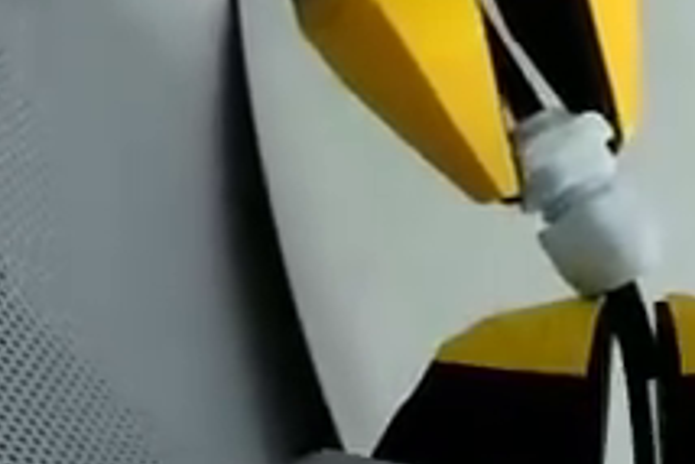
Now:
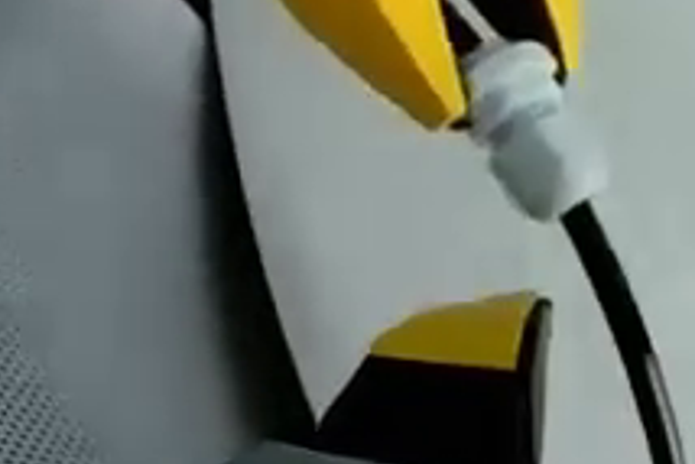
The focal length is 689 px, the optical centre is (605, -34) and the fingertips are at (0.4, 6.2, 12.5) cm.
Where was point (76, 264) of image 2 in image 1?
[93, 247]
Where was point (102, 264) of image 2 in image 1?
[119, 246]
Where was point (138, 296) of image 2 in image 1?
[154, 278]
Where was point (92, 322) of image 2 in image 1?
[109, 307]
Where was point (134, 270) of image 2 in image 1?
[151, 251]
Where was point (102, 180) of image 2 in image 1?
[123, 161]
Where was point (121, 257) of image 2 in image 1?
[139, 238]
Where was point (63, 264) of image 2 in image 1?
[80, 248]
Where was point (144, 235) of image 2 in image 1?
[165, 219]
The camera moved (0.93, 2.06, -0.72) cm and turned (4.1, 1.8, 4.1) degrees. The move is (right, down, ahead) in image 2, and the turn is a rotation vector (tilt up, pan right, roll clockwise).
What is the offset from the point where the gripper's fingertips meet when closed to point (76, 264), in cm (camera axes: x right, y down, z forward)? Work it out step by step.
In image 1: (93, 247)
Lens distortion: large, but it mostly cancels out here
With the camera's turn undone = (93, 247) rotated by (-4.1, -1.8, -4.1) degrees = (64, 354)
Parallax in y = 354 - 264 = 90 px
Pixels from centre = 354 - (-34) = 388 px
Depth = (focal length · move down - pixels from centre · move ahead) / parallax = (689 · 2.06 - 388 · (-0.72)) / 90 = (1419.34 - (-279.36)) / 90 = 1698.7 / 90 = 18.9 cm
Right of the camera ≈ -20.5 cm
Down from the camera ≈ 11.5 cm
From the fingertips = (right, down, depth) - fingertips = (-20.5, 11.5, 18.9) - (0.4, 6.2, 12.5) = (-20.9, 5.3, 6.4) cm
Between the fingers? no
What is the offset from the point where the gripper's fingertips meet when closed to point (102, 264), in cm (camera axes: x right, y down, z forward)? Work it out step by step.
In image 1: (119, 246)
Lens distortion: large, but it mostly cancels out here
With the camera's turn undone = (119, 246) rotated by (-4.1, -1.8, -4.1) degrees = (92, 350)
Parallax in y = 350 - 264 = 86 px
Pixels from centre = 350 - (-34) = 384 px
Depth = (focal length · move down - pixels from centre · move ahead) / parallax = (689 · 2.06 - 384 · (-0.72)) / 86 = (1419.34 - (-276.48)) / 86 = 1695.82 / 86 = 19.7 cm
Right of the camera ≈ -19.7 cm
Down from the camera ≈ 11.6 cm
From the fingertips = (right, down, depth) - fingertips = (-19.7, 11.6, 19.7) - (0.4, 6.2, 12.5) = (-20.1, 5.4, 7.2) cm
Between the fingers? no
